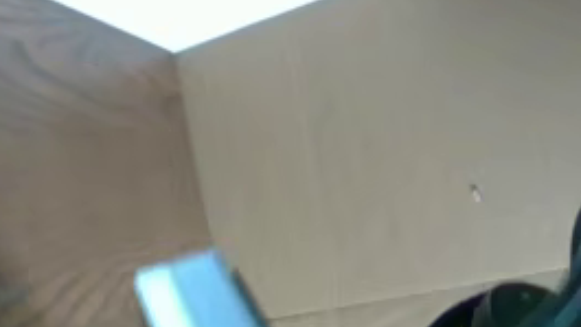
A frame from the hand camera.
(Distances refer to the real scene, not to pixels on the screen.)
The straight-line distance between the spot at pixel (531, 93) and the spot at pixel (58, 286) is 601 millimetres.
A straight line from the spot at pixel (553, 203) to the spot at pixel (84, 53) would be 578 millimetres long.
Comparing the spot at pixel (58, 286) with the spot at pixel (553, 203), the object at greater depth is the spot at pixel (553, 203).
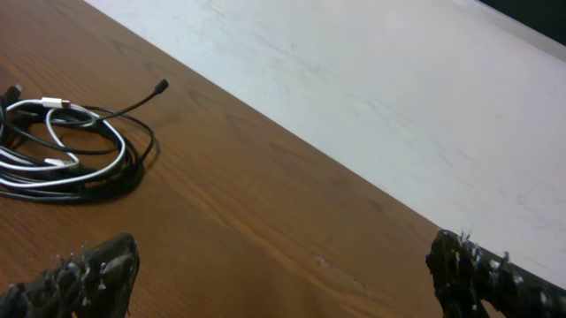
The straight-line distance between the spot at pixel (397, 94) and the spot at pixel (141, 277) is 509 millimetres.
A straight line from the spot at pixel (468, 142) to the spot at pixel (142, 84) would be 604 millimetres long.
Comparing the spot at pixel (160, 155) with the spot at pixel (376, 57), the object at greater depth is the spot at pixel (376, 57).
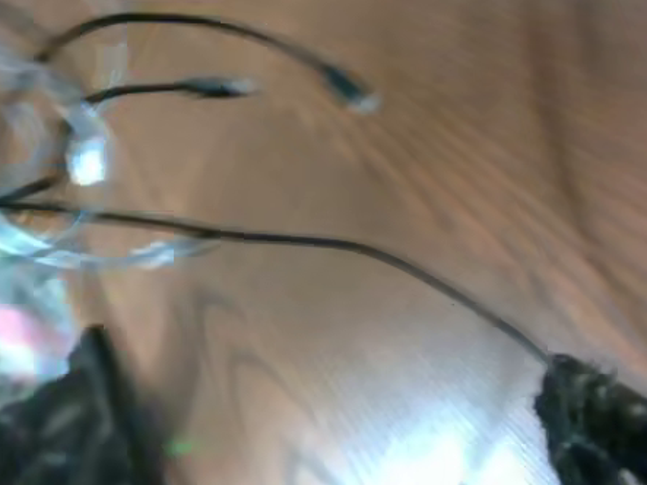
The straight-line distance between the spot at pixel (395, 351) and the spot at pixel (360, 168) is 156 millimetres.
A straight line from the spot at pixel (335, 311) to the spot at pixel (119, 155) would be 526 millimetres long.
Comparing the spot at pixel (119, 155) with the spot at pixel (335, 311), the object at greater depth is the spot at pixel (119, 155).
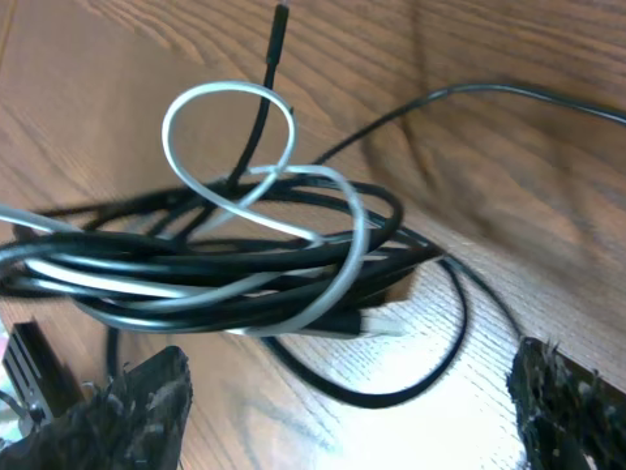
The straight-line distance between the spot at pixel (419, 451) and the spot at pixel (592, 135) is 191 millimetres.
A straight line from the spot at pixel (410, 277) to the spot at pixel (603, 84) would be 138 millimetres long.
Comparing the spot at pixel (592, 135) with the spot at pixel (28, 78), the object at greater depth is the spot at pixel (28, 78).
